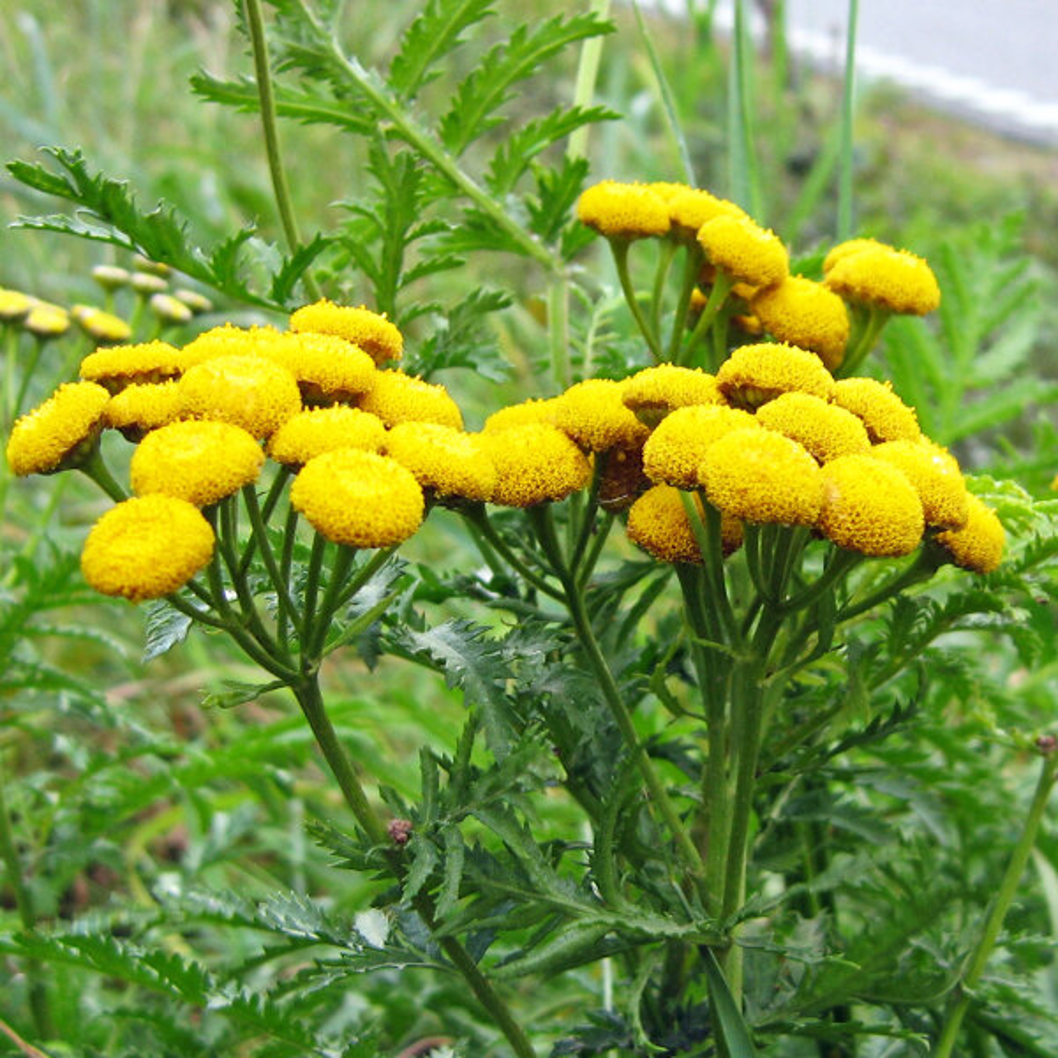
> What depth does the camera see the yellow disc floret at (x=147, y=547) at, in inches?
5.9 inches.
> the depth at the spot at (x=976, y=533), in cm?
16.4 centimetres.
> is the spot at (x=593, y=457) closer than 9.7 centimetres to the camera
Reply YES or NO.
NO.
